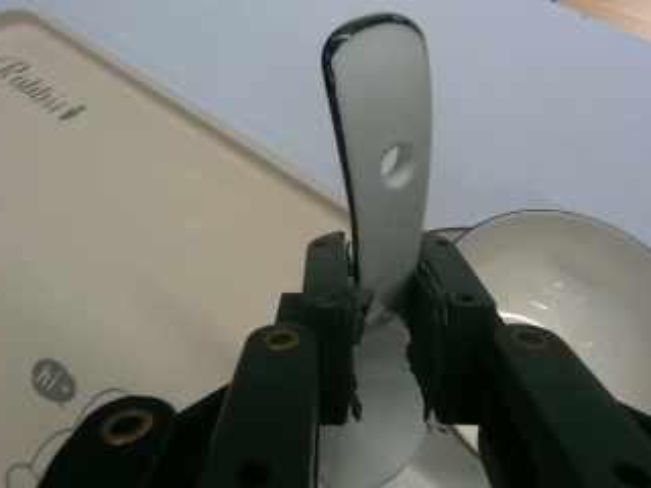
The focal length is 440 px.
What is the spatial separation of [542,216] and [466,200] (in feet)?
0.291

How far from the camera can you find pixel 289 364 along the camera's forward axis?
0.219 ft

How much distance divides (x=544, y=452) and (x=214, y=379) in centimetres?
22.0

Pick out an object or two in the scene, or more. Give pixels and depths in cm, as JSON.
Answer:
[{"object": "bowl", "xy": [601, 295], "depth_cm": 19.8}]

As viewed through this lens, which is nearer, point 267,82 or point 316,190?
point 316,190

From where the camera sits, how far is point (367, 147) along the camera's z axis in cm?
7.5

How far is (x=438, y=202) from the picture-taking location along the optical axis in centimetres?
27.8

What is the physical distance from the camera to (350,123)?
0.072 m

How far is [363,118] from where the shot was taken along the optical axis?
0.237 ft

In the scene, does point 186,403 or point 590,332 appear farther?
point 186,403

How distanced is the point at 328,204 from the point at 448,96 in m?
0.120

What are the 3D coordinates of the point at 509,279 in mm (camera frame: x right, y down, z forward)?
(83, 16, 196)

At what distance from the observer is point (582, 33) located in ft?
1.035

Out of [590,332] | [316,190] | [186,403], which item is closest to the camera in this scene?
[590,332]

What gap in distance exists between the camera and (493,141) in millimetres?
291

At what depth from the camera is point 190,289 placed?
269mm

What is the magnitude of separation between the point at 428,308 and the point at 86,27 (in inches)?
15.56

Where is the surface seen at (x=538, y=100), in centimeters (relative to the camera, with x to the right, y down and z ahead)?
(14.6, -9.9, 29.9)
